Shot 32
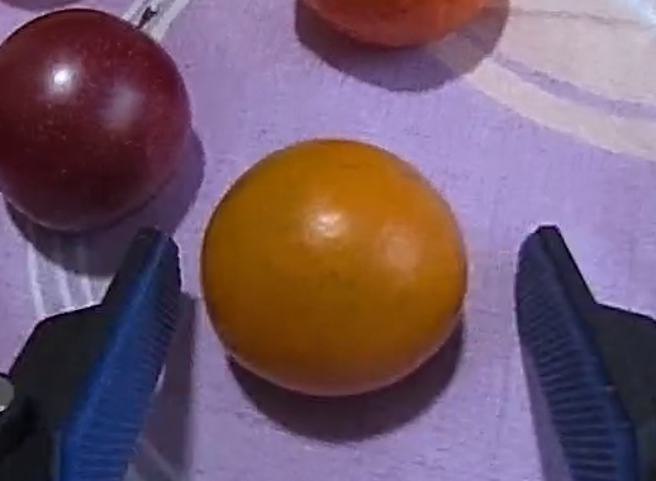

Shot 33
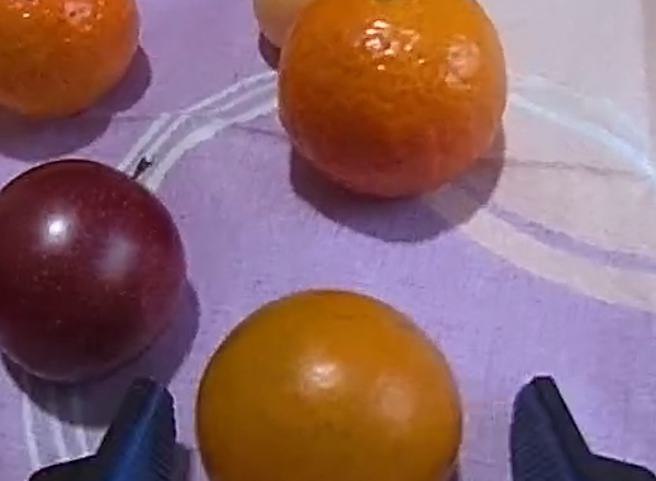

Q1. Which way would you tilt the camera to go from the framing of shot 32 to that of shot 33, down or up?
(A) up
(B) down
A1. (A) up

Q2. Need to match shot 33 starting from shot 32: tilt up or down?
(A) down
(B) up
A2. (B) up

